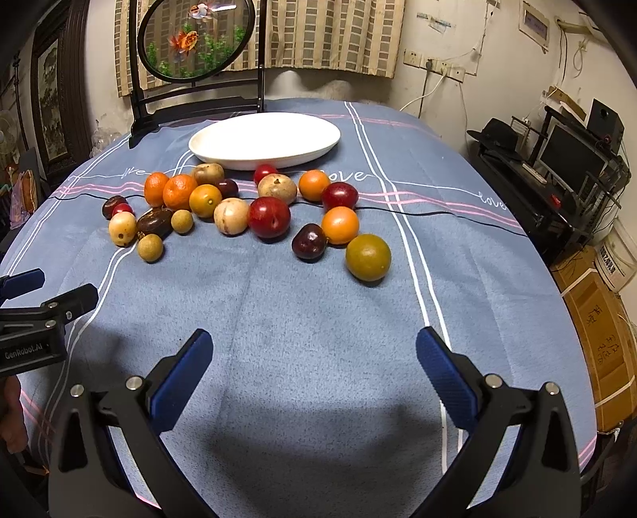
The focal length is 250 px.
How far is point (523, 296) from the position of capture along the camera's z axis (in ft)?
0.636

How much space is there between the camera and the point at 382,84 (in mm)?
927

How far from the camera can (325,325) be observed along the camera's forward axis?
6.85 inches

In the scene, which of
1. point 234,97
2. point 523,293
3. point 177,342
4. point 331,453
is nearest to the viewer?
point 331,453

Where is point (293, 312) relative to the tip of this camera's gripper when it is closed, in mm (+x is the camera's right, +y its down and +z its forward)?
(-17, 2, 50)

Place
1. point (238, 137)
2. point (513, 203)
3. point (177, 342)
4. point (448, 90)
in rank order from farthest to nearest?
point (448, 90) → point (513, 203) → point (238, 137) → point (177, 342)

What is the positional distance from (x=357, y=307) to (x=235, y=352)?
98mm

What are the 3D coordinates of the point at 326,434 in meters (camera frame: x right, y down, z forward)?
(0.007, 0.106, 0.123)

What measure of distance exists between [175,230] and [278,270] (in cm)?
12.7

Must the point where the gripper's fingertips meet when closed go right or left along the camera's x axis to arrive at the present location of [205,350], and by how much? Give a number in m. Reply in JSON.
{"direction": "left", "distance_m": 0.050}

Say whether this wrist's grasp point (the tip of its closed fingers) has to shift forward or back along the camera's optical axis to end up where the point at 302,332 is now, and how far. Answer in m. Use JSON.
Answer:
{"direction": "forward", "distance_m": 0.040}

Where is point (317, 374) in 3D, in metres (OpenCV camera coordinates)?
(0.002, 0.075, 0.149)

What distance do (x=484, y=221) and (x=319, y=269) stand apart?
23.5 cm

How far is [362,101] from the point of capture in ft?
3.302

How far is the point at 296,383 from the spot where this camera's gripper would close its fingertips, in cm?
4.8

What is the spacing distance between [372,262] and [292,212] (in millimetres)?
117

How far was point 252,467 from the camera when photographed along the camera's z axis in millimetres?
103

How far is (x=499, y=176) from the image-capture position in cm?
82.1

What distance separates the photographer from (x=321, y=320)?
17.7 cm

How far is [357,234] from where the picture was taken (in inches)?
8.95

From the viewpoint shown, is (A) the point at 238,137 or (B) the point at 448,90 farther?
(B) the point at 448,90

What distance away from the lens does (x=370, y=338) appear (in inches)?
6.65

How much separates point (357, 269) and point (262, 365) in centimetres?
10.3

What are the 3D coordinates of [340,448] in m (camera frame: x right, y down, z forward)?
(0.015, 0.114, 0.116)

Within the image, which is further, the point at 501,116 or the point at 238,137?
the point at 501,116

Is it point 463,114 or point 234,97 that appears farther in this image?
point 463,114

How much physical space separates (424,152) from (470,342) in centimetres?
36.5
